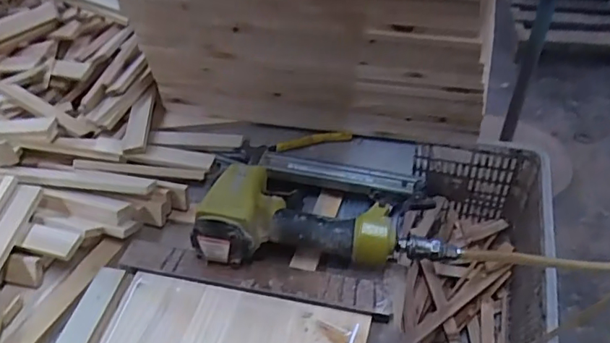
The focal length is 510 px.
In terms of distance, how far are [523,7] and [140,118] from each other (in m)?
1.92

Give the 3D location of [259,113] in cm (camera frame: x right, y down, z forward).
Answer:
(-6.2, -7.8, 68.5)

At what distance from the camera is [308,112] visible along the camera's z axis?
0.67m

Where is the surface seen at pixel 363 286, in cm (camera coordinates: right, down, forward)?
(5.6, 11.1, 49.1)

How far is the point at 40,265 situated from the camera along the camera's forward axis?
1.676 feet

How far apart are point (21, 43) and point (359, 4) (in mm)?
610

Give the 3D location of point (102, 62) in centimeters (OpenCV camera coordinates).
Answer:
(-28.6, -15.4, 72.1)

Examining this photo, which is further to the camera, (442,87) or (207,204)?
(442,87)

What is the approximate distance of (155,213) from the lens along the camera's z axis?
0.57m

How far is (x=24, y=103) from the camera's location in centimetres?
72.1

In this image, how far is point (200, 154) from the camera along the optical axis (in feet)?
2.15

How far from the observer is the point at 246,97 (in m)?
0.67

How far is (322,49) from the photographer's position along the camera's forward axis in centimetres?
58.4

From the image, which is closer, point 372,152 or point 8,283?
point 8,283

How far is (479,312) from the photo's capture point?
3.816 ft

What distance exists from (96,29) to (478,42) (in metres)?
0.61

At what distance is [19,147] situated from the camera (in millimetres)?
613

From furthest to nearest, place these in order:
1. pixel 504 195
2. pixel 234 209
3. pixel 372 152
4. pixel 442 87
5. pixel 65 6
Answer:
pixel 504 195 → pixel 65 6 → pixel 372 152 → pixel 442 87 → pixel 234 209

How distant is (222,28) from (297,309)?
341 mm

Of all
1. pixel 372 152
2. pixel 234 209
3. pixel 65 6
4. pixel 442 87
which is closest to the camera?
pixel 234 209

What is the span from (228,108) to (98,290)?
29.3 cm

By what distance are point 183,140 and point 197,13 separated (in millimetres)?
162

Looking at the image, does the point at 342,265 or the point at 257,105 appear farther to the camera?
the point at 257,105
